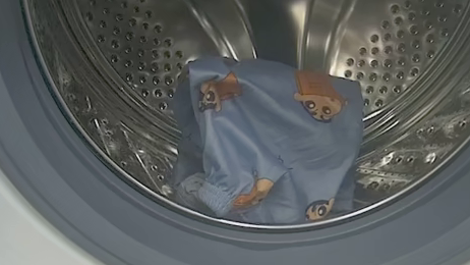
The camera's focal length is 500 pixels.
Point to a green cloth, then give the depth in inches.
The camera can't see the green cloth from here.

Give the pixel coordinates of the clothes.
[268, 140]

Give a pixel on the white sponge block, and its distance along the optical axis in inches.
I can't find the white sponge block in this picture.

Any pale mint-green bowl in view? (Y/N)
N

